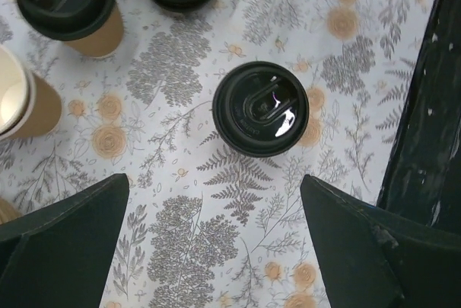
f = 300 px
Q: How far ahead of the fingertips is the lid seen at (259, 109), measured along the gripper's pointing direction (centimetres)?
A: Something like 11.1 centimetres.
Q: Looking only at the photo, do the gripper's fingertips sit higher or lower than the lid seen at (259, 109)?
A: The gripper's fingertips are lower in the photo.
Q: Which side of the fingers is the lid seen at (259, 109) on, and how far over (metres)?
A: About 0.038 metres to the right.
